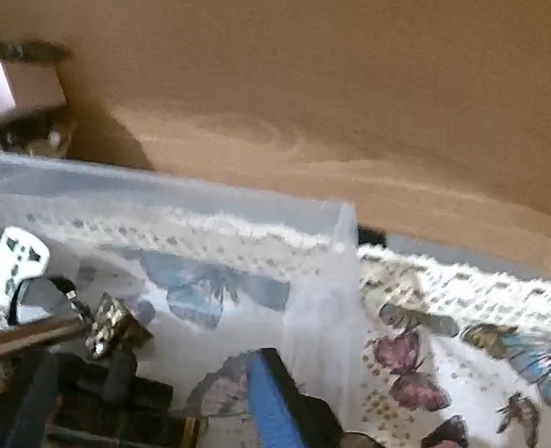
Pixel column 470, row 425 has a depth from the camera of 0.207 m.
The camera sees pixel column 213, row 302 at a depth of 0.249 m.
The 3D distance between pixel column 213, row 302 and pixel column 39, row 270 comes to 0.099 m.
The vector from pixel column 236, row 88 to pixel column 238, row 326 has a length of 0.164 m.
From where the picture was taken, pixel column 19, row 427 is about 0.071 m away.
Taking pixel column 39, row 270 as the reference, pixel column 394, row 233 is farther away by 0.131 m.
